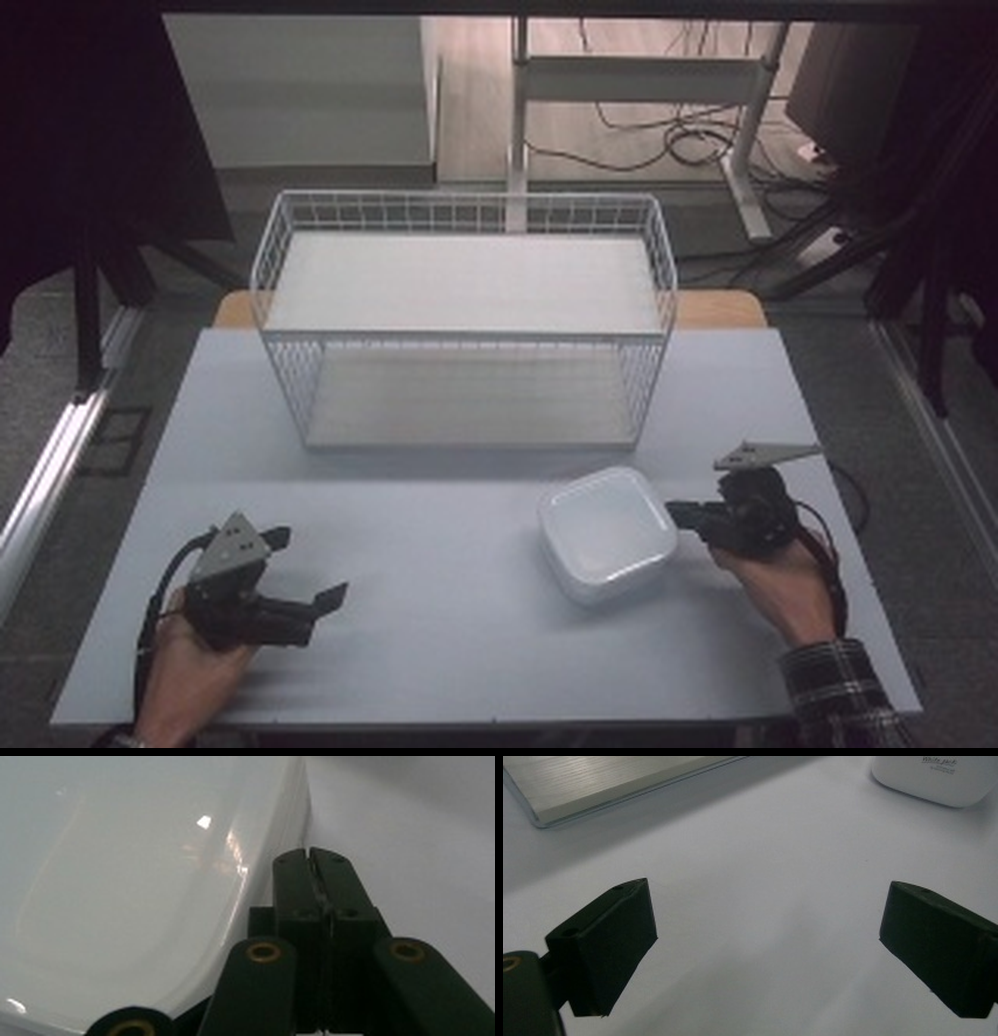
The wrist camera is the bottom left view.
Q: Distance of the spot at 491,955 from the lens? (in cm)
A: ~13.2 centimeters.
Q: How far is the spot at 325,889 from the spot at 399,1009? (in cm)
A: ~3.4 centimeters.
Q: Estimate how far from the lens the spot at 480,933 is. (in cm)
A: ~13.5 centimeters.
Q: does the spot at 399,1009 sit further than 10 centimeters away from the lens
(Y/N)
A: N.
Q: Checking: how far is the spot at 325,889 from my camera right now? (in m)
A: ~0.089 meters.
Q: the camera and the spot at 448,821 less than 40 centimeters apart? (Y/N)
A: Y.
